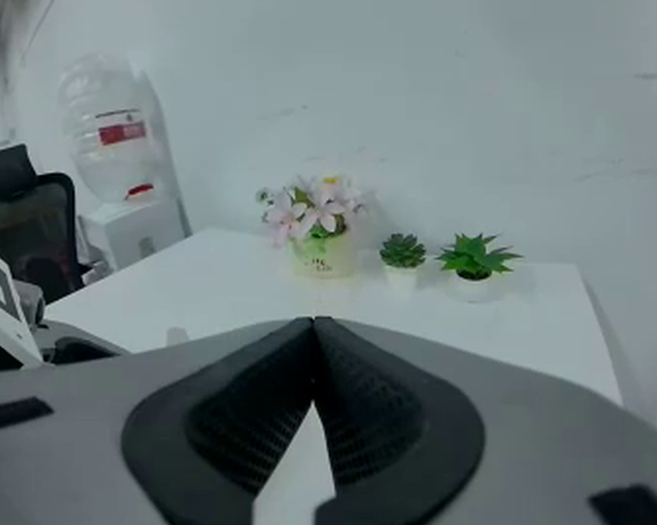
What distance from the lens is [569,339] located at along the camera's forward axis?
12.97 inches

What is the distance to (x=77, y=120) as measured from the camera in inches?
26.72

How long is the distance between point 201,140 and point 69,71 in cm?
51.4

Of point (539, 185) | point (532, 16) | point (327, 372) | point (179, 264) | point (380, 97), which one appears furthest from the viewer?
point (179, 264)

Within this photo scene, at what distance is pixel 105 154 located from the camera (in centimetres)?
75.5

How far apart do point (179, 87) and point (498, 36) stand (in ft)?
2.829

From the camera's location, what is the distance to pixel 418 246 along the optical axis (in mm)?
459

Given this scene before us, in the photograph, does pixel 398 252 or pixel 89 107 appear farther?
pixel 89 107

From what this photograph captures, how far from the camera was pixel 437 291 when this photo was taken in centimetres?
47.5

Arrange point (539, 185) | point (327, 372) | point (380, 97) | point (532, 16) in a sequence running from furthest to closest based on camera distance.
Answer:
point (380, 97)
point (539, 185)
point (532, 16)
point (327, 372)

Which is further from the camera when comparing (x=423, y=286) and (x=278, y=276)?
(x=278, y=276)

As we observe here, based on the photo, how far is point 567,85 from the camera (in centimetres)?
35.1

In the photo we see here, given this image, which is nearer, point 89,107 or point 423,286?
point 423,286

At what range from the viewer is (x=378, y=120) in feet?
1.735

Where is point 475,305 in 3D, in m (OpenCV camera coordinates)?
(0.213, 0.071, 0.429)

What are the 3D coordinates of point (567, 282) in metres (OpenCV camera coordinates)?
(0.376, 0.053, 0.418)

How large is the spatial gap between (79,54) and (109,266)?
119.9cm

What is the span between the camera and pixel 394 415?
7.7 centimetres

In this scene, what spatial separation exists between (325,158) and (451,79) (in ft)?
1.012

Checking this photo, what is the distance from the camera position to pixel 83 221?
34.18 inches

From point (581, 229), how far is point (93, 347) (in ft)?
2.253

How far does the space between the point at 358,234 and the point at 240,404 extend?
60.8 centimetres

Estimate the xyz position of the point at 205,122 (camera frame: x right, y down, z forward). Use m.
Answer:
(-0.360, -0.389, 0.747)
